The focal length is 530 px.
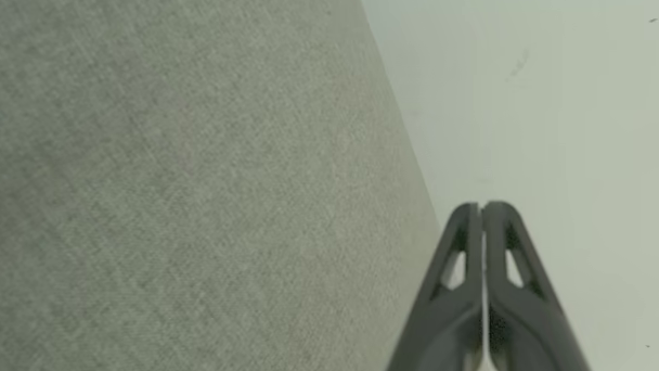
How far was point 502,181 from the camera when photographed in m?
0.669

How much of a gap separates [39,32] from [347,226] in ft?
0.484

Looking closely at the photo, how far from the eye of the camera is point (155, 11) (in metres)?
0.178

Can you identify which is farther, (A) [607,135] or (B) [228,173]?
(A) [607,135]

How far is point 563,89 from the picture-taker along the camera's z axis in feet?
1.840

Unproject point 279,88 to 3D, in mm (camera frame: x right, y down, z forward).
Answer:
(-20, -40, 226)

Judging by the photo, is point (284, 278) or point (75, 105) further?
point (284, 278)

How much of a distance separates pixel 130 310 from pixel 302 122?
10.7 cm

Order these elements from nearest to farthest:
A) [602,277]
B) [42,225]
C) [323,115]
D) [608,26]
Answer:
[42,225] < [323,115] < [608,26] < [602,277]

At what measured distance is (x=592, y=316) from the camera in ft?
2.500

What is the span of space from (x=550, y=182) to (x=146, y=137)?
581mm

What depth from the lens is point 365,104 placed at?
30.2 centimetres

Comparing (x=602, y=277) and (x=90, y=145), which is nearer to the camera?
(x=90, y=145)

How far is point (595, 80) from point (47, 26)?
540mm

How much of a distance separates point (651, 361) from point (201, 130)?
2.673ft

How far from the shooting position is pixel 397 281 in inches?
11.68

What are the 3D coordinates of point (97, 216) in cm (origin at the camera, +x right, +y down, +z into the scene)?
(-5.8, 0.7, 15.4)

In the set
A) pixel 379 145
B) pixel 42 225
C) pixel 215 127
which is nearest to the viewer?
pixel 42 225

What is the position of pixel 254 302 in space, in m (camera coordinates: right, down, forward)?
(-0.024, 0.040, 0.197)

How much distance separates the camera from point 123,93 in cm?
16.4

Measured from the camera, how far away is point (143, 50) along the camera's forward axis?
0.172 meters

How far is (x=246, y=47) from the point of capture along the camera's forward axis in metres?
0.214

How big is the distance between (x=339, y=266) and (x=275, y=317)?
0.154ft
